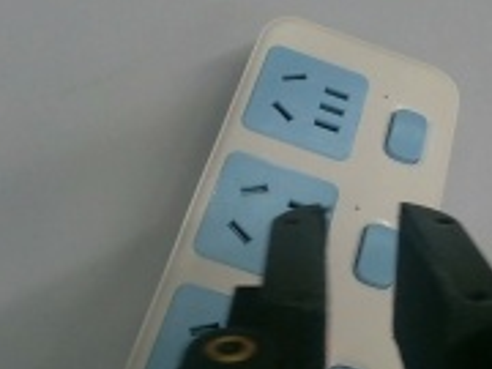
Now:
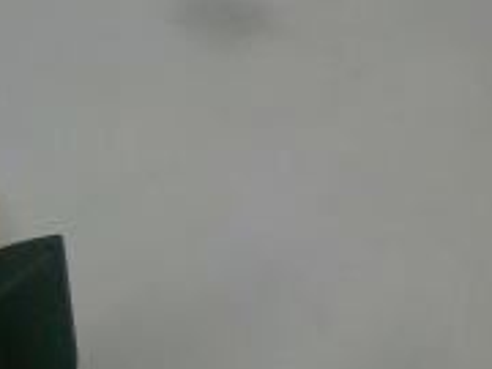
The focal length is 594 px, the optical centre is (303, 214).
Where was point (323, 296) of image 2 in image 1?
out of view
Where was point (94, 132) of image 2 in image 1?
[478, 9]
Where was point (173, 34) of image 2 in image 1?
out of view
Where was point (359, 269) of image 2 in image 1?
out of view
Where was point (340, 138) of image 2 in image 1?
out of view
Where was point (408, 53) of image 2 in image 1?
out of view
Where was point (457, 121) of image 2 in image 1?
out of view
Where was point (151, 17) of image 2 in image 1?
out of view
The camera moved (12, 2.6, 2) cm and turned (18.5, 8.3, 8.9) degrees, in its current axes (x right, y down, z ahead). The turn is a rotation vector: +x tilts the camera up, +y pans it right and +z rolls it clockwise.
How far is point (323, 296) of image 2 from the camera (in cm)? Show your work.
Match in image 1: out of view, so can't triangulate
Depth by eye ≈ 22.6 cm
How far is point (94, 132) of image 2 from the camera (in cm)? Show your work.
Match in image 1: (478, 9)
Lens distortion: small
With the camera's turn undone = (478, 9) rotated by (-18.5, -8.3, -8.9) degrees = (364, 195)
Disparity in x = 364 - 94 = 270 px
Pixels from centre = 364 - 303 = 61 px
Depth = (focal length * move right - pixels from centre * move ahead) / disparity = (594 * 12 - 61 * 2) / 270 = (7128 - 122) / 270 = 7006 / 270 = 25.9 cm
